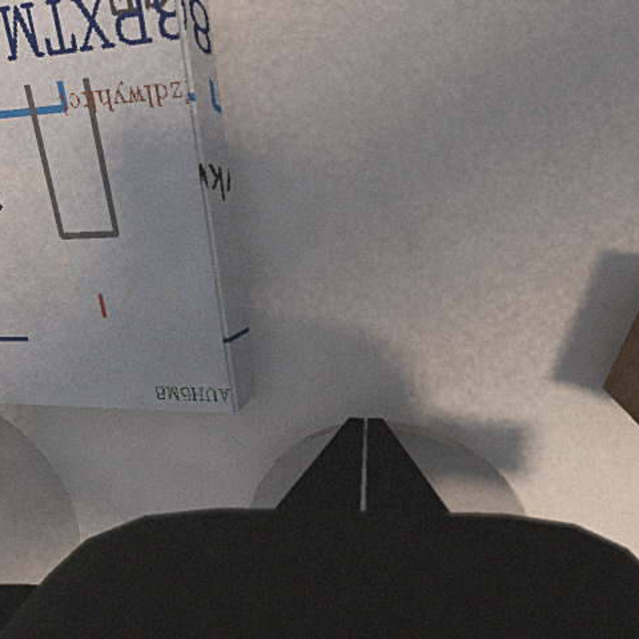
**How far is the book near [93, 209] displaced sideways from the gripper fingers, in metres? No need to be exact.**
Should be 0.06 m to the left.

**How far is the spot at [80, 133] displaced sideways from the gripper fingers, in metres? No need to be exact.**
Should be 0.06 m to the left.

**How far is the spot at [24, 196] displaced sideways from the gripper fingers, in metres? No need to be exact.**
Should be 0.08 m to the left.

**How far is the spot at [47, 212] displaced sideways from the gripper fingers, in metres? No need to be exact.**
Should be 0.08 m to the left.

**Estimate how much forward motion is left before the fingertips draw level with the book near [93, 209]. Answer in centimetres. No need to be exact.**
1 cm along the approach axis.

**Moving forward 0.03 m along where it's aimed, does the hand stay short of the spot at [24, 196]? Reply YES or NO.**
NO.

